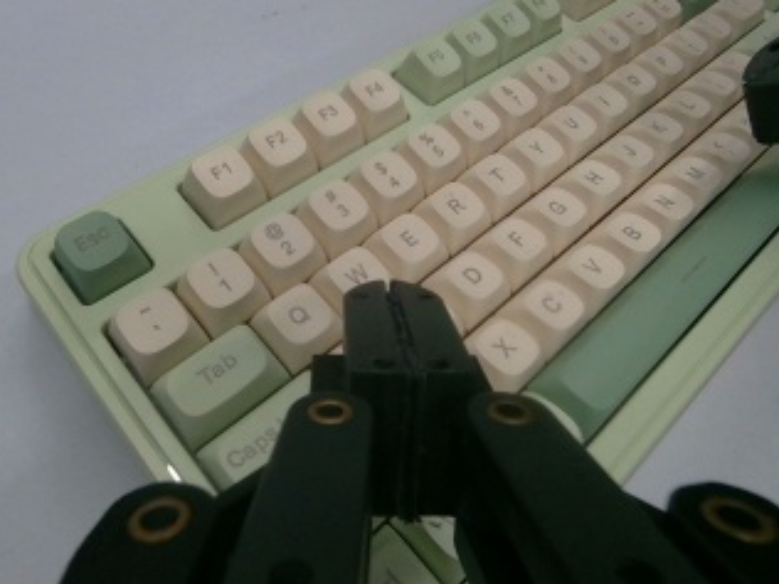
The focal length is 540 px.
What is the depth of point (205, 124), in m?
0.211
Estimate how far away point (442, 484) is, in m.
0.075
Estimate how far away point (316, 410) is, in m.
0.070
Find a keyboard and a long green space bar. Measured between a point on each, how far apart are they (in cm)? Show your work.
Keyboard: pixel (528, 168), depth ≈ 16.3 cm
Long green space bar: pixel (607, 360), depth ≈ 13.1 cm
Difference across the image ≈ 5.5 cm
Depth difference = 16.3 − 13.1 = 3.2 cm
Distance = √(difference across the image² + depth difference²) = √(5.5² + 3.2²) = 6.4 cm
